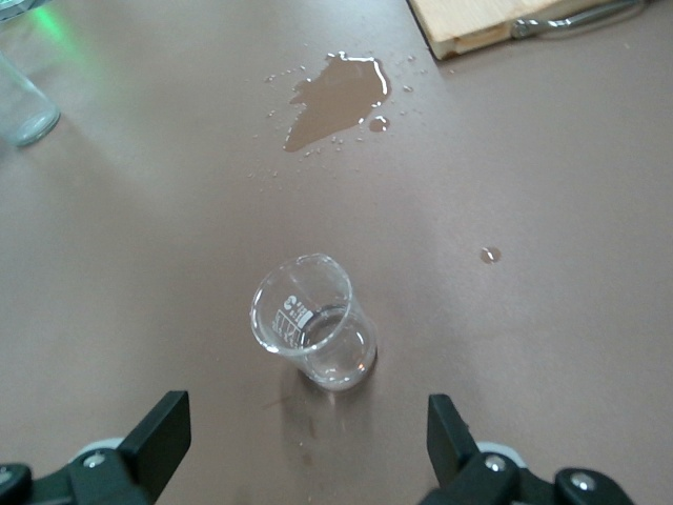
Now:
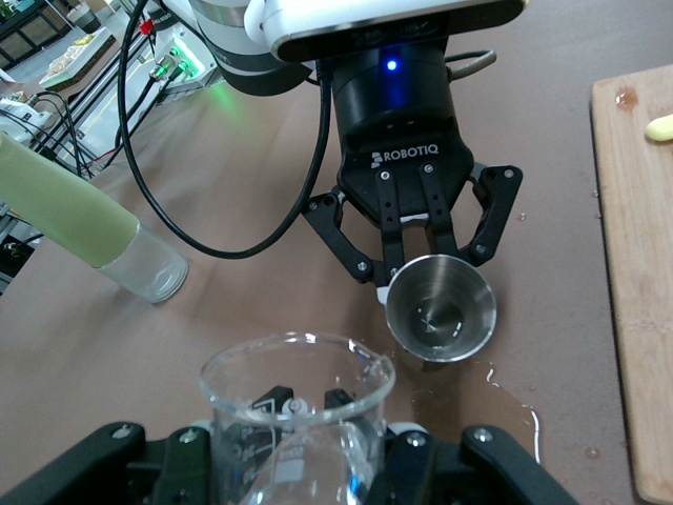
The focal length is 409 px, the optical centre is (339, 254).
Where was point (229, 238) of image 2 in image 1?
[100, 83]
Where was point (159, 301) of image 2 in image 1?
[32, 142]
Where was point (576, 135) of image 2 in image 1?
out of view
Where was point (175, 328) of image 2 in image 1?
[59, 150]
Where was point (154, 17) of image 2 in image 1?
out of view
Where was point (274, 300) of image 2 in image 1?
[161, 95]
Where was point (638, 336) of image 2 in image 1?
out of view
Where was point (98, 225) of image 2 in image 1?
out of view
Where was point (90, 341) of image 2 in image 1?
out of view
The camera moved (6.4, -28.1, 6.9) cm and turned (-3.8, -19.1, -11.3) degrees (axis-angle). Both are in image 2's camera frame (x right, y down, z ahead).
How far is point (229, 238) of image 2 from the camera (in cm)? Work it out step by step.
In image 1: (100, 83)
Lens distortion: small
Corrected for the turn = (100, 83) rotated by (3.8, 19.1, 11.3) degrees = (289, 44)
Shift in y = 44 - 238 = -194 px
Pixels from centre = 44 - 254 = -210 px
Depth = (focal length * move down - pixels from centre * move ahead) / shift = (409 * (-28.1) - (-210) * 6.9) / (-194) = (-11492.9 - (-1449)) / (-194) = -10043.9 / (-194) = 51.8 cm
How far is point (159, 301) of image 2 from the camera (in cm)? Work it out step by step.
In image 1: (32, 142)
Lens distortion: small
Corrected for the turn = (32, 142) rotated by (3.8, 19.1, 11.3) degrees = (228, 94)
Shift in y = 94 - 301 = -207 px
Pixels from centre = 94 - 254 = -160 px
Depth = (focal length * move down - pixels from centre * move ahead) / shift = (409 * (-28.1) - (-160) * 6.9) / (-207) = (-11492.9 - (-1104)) / (-207) = -10388.9 / (-207) = 50.2 cm
